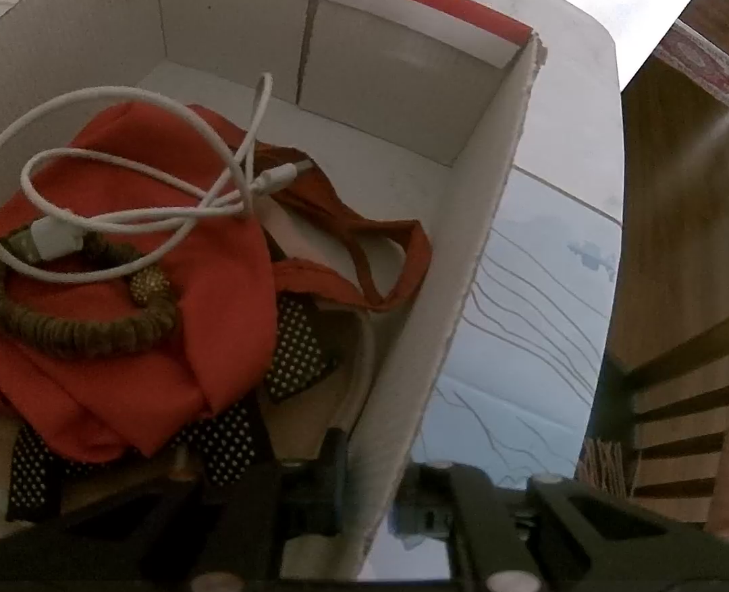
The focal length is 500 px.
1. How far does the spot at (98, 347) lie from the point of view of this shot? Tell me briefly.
13.7cm from the camera.
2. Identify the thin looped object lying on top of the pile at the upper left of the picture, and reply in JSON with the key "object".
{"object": "white cable"}
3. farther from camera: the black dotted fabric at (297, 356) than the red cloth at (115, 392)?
Yes
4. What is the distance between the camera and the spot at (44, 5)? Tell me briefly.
Around 16.5cm.
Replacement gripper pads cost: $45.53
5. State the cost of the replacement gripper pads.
$45.53
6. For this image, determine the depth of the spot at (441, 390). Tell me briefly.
23.1cm, roughly.
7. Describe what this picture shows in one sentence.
A gripper is positioned over the edge of an open cardboard box holding red fabric, a white cable, a brown scrunchie and black dotted fabric, with the box resting on a light-coloured table.
